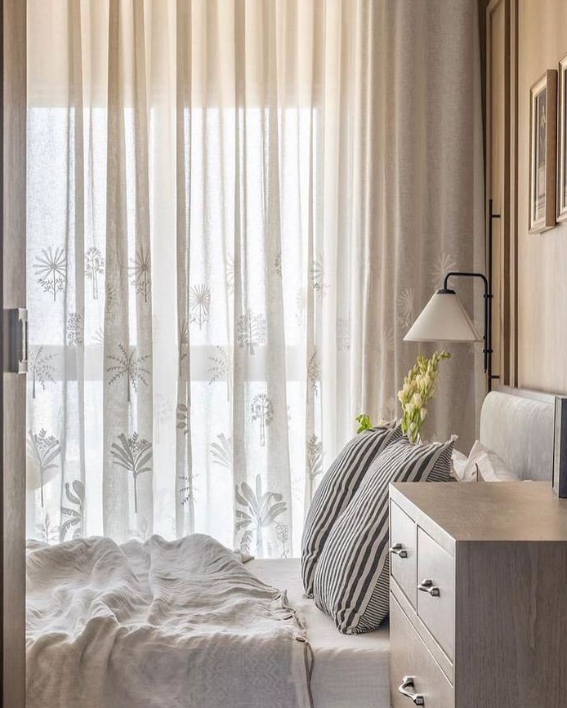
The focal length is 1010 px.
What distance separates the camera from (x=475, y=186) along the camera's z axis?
160 inches

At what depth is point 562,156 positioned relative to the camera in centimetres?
297

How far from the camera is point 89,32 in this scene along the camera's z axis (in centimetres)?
407

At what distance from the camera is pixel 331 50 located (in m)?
4.10

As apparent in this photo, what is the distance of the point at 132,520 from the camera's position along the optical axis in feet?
13.2

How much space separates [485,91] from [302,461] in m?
1.66

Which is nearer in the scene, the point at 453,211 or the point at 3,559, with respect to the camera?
the point at 3,559

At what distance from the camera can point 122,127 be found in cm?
403

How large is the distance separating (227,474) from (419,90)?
1719 mm

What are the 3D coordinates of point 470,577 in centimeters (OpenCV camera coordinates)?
(27, 32, 144)

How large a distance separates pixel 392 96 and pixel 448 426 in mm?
1341

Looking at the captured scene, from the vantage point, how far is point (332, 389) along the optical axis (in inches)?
160

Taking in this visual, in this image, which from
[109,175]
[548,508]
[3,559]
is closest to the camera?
[3,559]

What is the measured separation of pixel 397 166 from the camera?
4036 mm

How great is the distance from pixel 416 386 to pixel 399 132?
1115 mm

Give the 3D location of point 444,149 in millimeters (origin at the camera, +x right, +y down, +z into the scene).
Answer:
(641, -815, 4051)

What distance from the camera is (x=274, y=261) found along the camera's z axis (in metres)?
4.04

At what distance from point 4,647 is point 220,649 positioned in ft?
2.98

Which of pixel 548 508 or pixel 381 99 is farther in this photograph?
pixel 381 99

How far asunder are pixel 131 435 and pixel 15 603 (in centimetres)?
257

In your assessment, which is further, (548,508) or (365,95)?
(365,95)

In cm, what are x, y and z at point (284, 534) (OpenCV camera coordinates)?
(0, 72, 401)

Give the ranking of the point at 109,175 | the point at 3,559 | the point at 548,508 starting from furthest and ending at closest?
the point at 109,175 → the point at 548,508 → the point at 3,559
